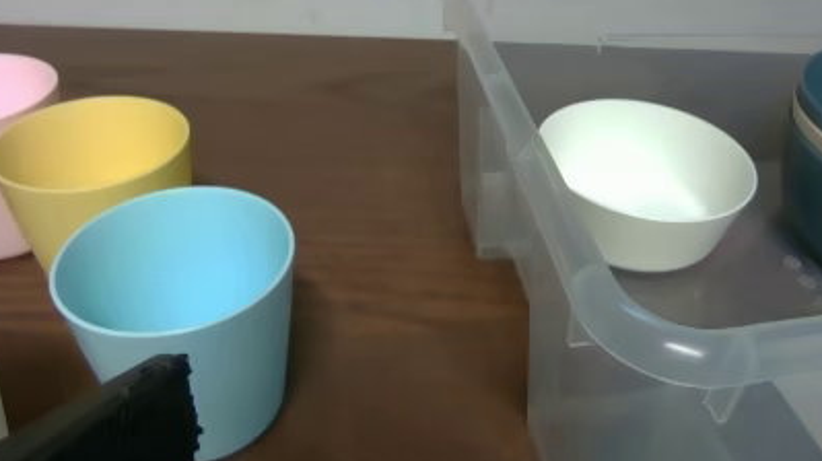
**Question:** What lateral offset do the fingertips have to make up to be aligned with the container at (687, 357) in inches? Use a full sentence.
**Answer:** The horizontal offset in the image from the tool tip to the container at (687, 357) is 1.7 inches right.

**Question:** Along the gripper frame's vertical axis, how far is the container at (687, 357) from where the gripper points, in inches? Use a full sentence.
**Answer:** For the arm to point straight at the container at (687, 357), its up/down shift in the end effector's frame is 1.4 inches down.

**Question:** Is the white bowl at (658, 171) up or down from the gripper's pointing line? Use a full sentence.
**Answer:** To aim directly at the white bowl at (658, 171), the end effector must shift, in its own frame, down.

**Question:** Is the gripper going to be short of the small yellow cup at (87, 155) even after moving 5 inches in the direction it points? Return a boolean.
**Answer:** True

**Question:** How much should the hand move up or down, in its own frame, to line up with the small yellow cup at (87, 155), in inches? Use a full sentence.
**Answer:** The up/down move of the end effector in its own frame that lines it up with the small yellow cup at (87, 155) is 2.7 inches down.

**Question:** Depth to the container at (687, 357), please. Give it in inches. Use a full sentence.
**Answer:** The container at (687, 357) lies at roughly 5.9 inches from the camera.

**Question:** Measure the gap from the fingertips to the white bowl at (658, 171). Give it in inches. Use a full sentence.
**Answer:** The white bowl at (658, 171) lies roughly 13.0 inches from the fingertips.

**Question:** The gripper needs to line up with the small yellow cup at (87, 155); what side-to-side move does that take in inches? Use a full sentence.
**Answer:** Seen from the wrist camera, the small yellow cup at (87, 155) is offset from the fingertips by 7.7 inches left.

